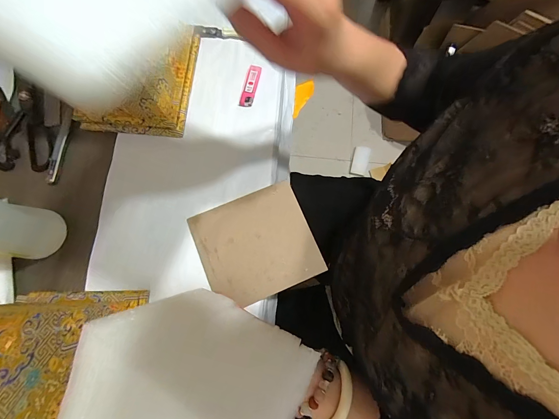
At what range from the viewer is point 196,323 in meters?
0.26

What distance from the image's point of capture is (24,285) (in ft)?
1.41

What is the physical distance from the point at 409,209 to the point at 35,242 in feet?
1.56

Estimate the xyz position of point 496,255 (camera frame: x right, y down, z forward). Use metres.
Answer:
(0.148, 0.031, 0.192)

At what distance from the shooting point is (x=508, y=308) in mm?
180

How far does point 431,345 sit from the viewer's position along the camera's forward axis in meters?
0.22

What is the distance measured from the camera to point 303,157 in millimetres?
1224

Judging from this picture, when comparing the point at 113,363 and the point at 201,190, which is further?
the point at 201,190

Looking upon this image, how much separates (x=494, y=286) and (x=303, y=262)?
0.870ft

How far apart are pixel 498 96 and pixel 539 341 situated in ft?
0.62

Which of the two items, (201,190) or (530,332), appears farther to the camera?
(201,190)

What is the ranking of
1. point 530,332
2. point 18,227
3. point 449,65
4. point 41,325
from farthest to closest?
point 18,227 → point 449,65 → point 41,325 → point 530,332

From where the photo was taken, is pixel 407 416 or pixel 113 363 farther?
pixel 407 416

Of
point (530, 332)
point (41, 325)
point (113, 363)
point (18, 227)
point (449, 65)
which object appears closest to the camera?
point (530, 332)

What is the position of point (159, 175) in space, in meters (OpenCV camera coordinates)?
(-0.188, -0.054, 0.454)

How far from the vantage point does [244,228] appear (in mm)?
440

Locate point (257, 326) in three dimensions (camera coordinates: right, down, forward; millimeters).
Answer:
(-22, 119, 290)

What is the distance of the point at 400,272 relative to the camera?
0.884ft

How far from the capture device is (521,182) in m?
0.20

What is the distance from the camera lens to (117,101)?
425 millimetres

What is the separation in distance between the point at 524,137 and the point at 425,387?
0.21 meters

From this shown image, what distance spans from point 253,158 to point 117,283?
10.81 inches

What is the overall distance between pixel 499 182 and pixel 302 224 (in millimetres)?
270
